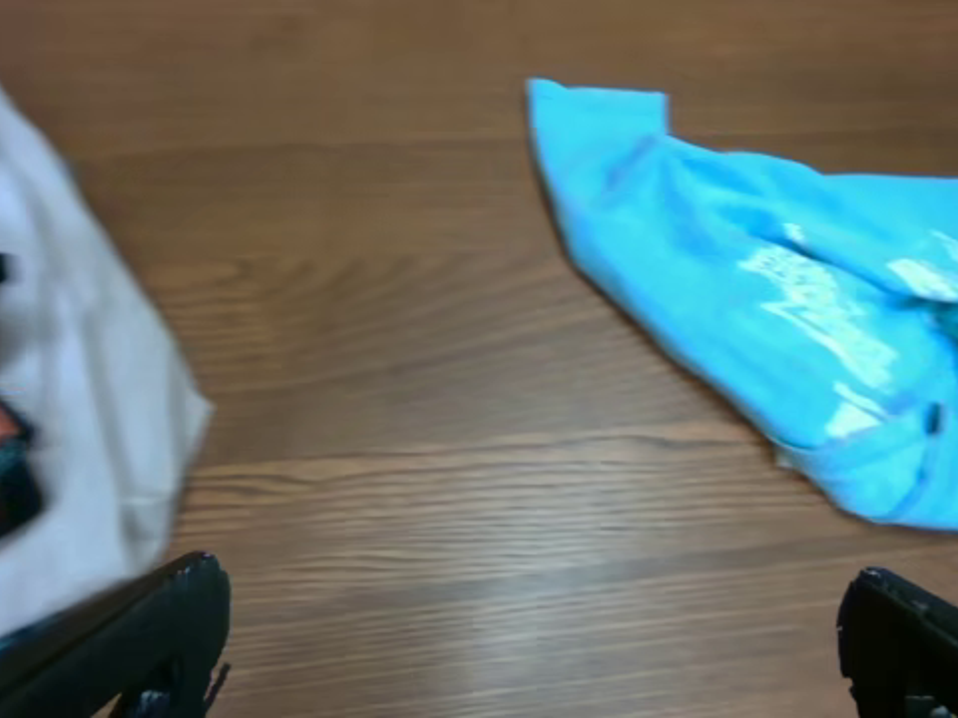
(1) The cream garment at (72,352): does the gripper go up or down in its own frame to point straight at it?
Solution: down
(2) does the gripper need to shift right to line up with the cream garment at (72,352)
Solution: no
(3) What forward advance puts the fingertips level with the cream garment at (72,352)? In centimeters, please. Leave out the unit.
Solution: 19.2
